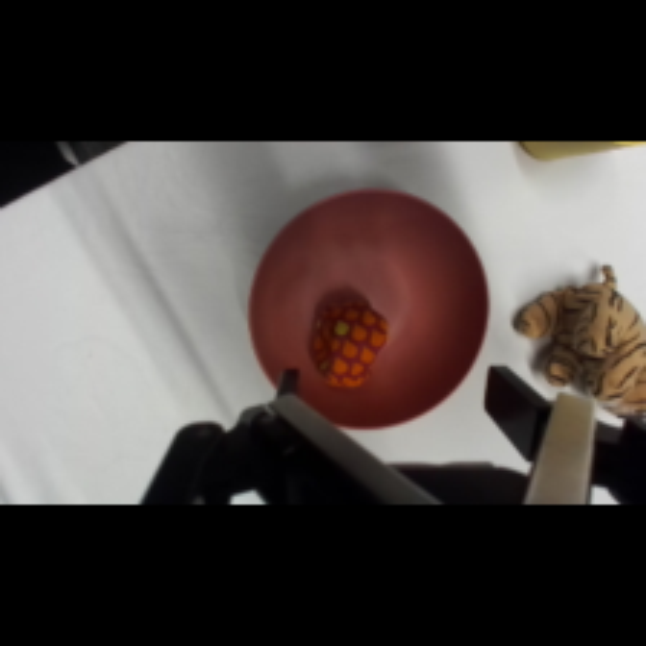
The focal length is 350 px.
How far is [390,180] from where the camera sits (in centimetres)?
28.7

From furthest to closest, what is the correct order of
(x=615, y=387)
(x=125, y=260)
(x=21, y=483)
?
(x=21, y=483) → (x=125, y=260) → (x=615, y=387)

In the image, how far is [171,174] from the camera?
0.907 ft

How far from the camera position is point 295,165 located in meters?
0.28

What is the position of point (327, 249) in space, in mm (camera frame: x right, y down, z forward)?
(3, -64, 286)

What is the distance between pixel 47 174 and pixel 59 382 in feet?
0.56

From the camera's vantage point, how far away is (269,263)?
0.24m

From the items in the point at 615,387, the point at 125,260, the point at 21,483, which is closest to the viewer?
the point at 615,387

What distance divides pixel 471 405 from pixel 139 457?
30.8cm

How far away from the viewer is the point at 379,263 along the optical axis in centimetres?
29.5

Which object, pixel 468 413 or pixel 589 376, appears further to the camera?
pixel 468 413

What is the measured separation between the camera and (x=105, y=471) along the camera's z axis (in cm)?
31.6

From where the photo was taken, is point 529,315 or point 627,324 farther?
point 529,315

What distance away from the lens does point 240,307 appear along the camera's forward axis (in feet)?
0.98

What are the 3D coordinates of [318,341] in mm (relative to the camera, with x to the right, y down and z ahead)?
(-4, 11, 272)

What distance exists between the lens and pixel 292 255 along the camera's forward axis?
270 millimetres

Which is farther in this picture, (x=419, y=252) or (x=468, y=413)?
(x=468, y=413)

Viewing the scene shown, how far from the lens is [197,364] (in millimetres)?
304

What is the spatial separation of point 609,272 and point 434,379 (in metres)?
0.18

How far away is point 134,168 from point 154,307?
0.11m

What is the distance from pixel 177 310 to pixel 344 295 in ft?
0.47

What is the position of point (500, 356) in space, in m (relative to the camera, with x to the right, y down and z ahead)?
(0.161, 0.026, 0.319)

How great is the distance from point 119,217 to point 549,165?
14.01 inches
